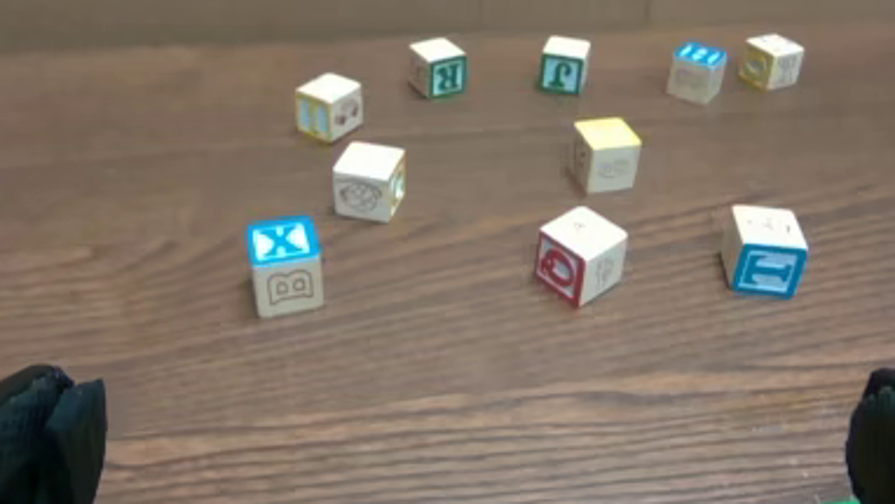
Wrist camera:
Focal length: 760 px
> Looking at the picture, what's the actual width of the pale block at (369, 165) in m? A rough figure will do.
0.04 meters.
> What's the range from the camera to the pale block at (369, 165) in m? A rough figure will do.
0.40 meters.
